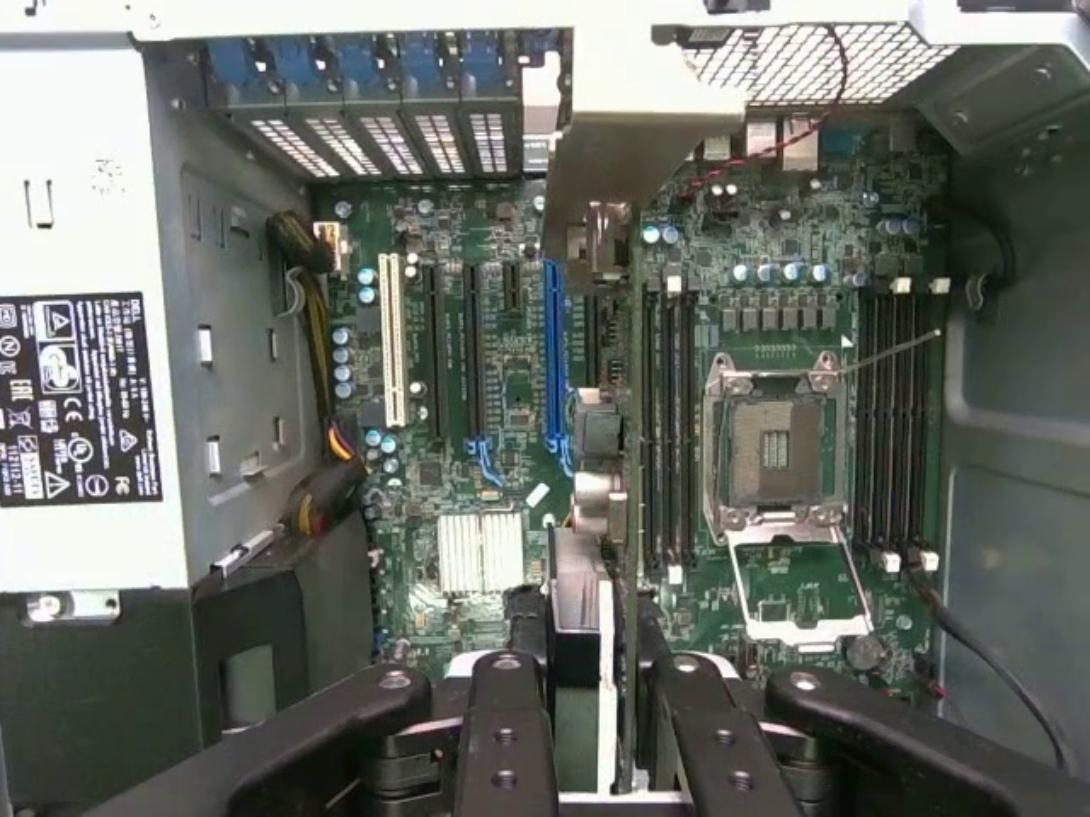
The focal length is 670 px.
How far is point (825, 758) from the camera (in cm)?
9.6
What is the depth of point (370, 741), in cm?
9.3
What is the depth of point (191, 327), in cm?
21.8
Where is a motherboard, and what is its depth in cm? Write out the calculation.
Position in the image: (792, 290)
Edges: (338, 411), (939, 411)
Size in the image = 939 - 338 = 601 px
Actual size ~ 31.7 cm
Distance from the camera = focal length * actual size / size in the image = 670 * 31.7 / 601 = 35.3 cm
